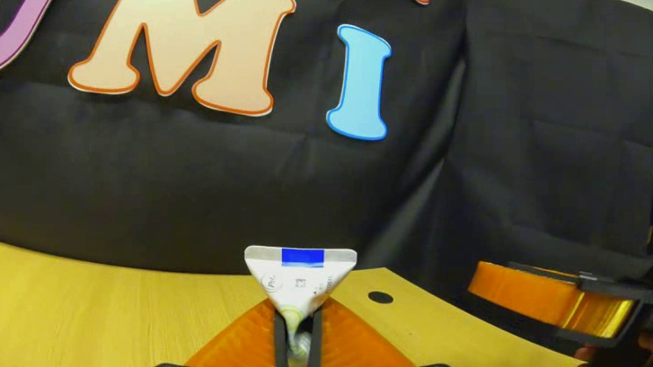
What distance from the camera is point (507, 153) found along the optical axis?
68.2 centimetres

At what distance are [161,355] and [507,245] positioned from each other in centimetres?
80.5

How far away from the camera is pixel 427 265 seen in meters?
0.840

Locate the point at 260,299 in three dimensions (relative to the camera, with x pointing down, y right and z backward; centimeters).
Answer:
(23.4, -11.3, -46.2)

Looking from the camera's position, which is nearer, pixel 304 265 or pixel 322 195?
pixel 304 265

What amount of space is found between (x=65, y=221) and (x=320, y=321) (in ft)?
1.613

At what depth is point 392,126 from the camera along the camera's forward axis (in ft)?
2.185

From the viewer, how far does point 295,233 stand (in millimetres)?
592

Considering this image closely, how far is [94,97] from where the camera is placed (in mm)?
315

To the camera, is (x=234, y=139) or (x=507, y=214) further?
(x=507, y=214)

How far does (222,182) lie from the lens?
47.6cm

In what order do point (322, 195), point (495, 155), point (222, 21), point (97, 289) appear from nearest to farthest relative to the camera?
point (97, 289), point (222, 21), point (322, 195), point (495, 155)

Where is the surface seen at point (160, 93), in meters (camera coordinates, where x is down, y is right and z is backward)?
(-0.160, -0.258, -0.375)

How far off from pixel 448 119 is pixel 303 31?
0.527 meters

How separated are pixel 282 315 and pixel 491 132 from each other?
0.821 metres

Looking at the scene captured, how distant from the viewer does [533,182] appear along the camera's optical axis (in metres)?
0.610

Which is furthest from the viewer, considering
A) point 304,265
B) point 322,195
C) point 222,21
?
point 322,195

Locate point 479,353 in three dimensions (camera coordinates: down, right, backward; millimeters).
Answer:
(327, 267, -354)

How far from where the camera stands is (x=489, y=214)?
714 mm

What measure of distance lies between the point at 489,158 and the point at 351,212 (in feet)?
1.456

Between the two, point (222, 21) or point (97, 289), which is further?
point (222, 21)

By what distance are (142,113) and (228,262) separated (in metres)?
0.352

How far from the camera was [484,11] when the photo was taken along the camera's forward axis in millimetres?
709
